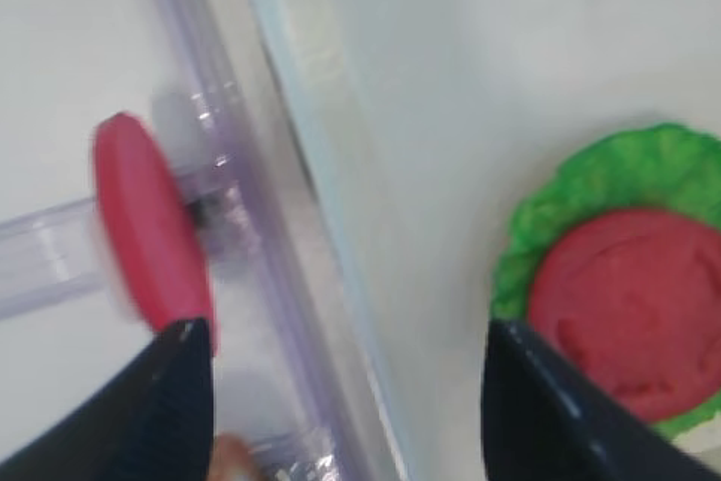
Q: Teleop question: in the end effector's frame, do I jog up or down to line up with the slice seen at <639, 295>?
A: down
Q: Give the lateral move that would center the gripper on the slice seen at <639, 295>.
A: right: 0.103 m
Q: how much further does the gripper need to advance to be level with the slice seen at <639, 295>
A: 0.120 m
